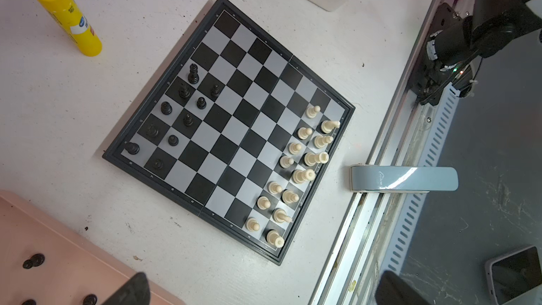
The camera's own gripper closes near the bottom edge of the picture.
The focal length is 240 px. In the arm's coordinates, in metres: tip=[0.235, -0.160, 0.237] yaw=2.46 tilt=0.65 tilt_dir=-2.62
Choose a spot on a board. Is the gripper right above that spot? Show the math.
Board: at (214, 171)
Spot straight below the gripper: (213, 220)
Offset right in the picture ≈ -0.001 m
Offset up in the picture ≈ 0.056 m
Picture right, in the arm's axes = (cos(yaw), sin(yaw)) = (cos(2.46), sin(2.46)) = (-0.777, 0.630)
Picture up, in the arm's axes = (-sin(yaw), cos(yaw)) = (-0.630, -0.777)
Move = offset right * picture right + offset up * picture up = -0.001 * (-0.777, 0.630) + 0.056 * (-0.630, -0.777) = (-0.035, -0.044) m
New position = tip + move = (0.235, -0.160) + (-0.035, -0.044) = (0.200, -0.204) m
Distance to move = sqrt((-0.035)^2 + (-0.044)^2) = 0.056 m
Lined up (within 0.02 m)? 0.056 >= 0.02, so no
